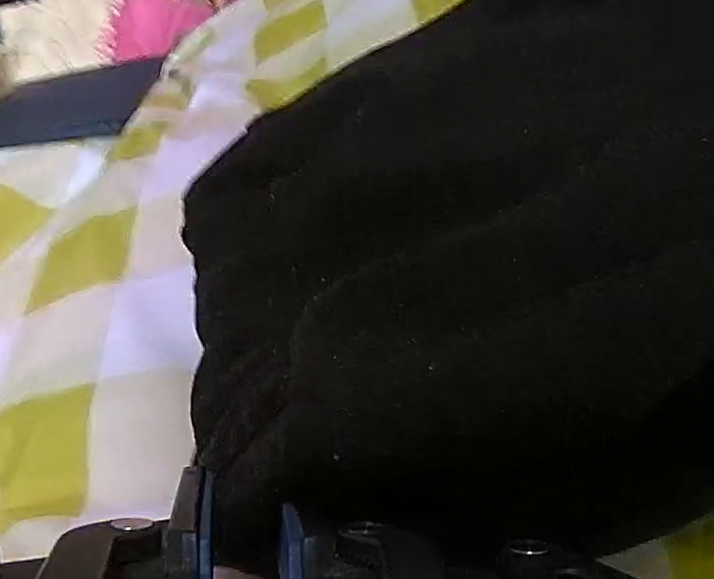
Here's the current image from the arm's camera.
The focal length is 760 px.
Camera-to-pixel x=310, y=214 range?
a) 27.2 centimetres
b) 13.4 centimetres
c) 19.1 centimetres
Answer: c)
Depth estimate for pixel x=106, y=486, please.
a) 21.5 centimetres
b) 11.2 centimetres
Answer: a)
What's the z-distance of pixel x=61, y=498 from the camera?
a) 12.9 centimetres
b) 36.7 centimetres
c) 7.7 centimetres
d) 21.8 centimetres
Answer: d)
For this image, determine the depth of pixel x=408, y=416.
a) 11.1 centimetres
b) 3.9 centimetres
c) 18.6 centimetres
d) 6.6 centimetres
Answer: a)
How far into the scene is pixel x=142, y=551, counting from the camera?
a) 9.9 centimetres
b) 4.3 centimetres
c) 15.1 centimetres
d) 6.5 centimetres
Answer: a)
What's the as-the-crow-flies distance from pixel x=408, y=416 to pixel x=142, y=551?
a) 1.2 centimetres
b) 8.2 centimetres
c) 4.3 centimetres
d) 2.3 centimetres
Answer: c)
